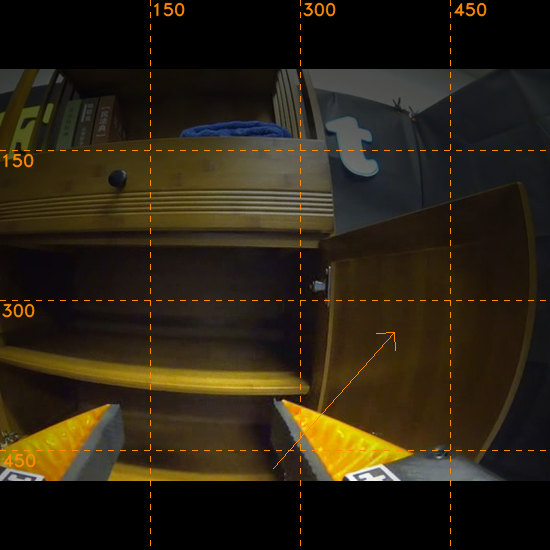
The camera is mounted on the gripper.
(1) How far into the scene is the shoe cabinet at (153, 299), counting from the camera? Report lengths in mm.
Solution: 725
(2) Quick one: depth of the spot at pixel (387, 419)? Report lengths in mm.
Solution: 237
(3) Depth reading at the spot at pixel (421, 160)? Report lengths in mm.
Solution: 1157
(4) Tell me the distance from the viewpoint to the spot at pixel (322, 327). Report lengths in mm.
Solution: 405
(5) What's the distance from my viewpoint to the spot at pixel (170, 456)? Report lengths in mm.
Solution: 550
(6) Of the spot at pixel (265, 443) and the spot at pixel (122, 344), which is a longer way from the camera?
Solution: spot at pixel (265, 443)
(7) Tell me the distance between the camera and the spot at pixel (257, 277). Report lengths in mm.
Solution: 787
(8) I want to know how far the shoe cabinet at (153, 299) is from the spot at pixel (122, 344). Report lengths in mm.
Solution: 193
